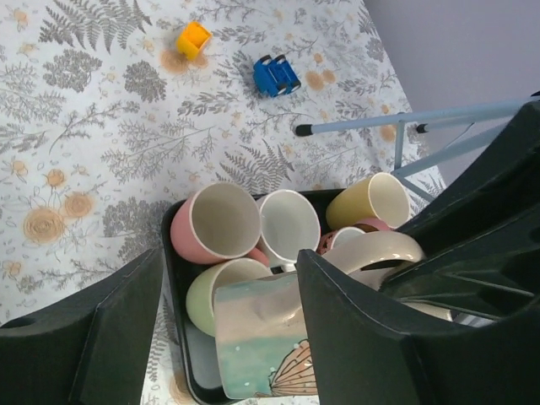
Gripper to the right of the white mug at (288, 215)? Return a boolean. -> False
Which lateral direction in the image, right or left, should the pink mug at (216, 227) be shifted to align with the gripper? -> Right.
